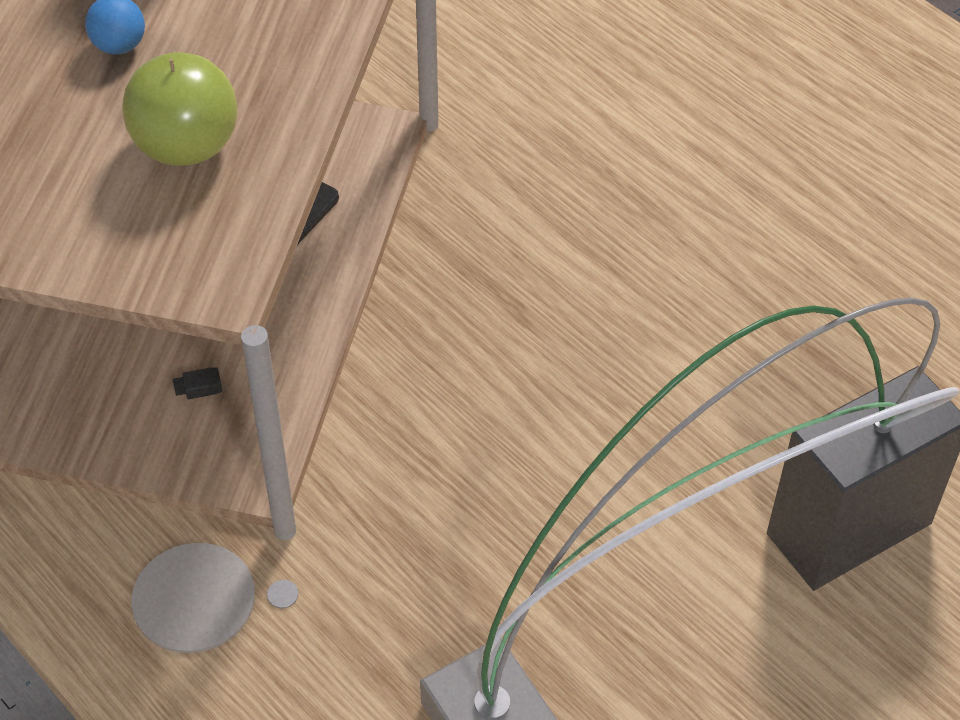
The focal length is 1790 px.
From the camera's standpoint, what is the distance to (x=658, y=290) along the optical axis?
1497 mm

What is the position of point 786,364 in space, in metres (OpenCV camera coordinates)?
(0.249, 0.004, 1.451)

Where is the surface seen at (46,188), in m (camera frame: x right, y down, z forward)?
(-0.300, -0.119, 1.238)

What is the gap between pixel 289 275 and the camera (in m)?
1.487

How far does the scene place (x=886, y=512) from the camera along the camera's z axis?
4.221 ft

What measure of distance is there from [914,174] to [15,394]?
79.2 cm

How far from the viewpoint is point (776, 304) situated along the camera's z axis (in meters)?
1.488

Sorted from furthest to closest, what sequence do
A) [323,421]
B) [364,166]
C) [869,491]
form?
[364,166] → [323,421] → [869,491]

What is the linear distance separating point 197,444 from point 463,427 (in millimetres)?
208

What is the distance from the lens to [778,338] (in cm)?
146.7

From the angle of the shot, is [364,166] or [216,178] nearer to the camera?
[216,178]

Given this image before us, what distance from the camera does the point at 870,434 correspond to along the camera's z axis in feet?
4.071

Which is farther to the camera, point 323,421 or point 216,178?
point 323,421

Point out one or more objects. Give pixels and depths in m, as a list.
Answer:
- plug [198, 383]: 1.402 m
- coin [282, 594]: 1.318 m

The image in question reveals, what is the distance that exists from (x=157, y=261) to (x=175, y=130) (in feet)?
0.292

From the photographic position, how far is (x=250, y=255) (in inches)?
47.32

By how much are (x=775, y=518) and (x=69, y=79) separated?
0.611 metres

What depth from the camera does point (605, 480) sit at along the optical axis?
138.2 centimetres
